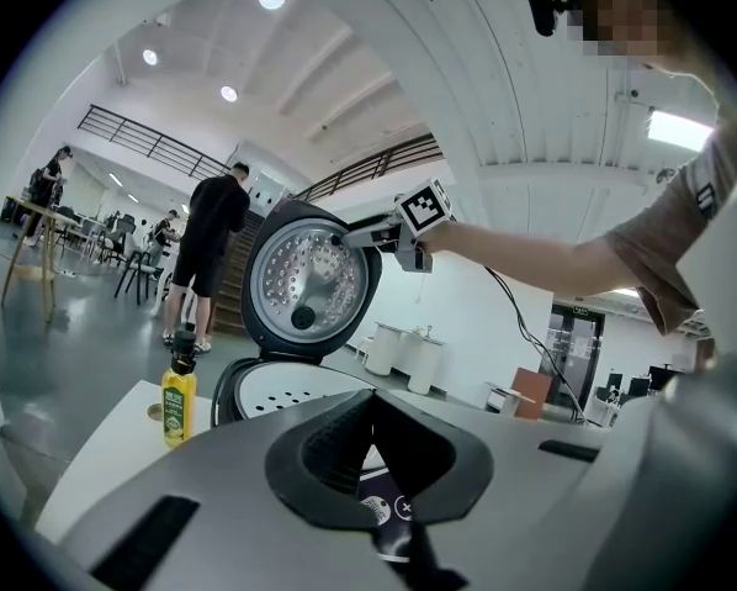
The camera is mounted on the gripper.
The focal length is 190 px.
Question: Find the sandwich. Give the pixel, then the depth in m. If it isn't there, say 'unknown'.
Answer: unknown

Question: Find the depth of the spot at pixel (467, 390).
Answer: Around 2.19 metres.

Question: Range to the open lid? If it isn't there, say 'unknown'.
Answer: Somewhere near 0.33 metres.

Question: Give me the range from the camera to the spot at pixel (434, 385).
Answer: I'd estimate 2.49 metres.

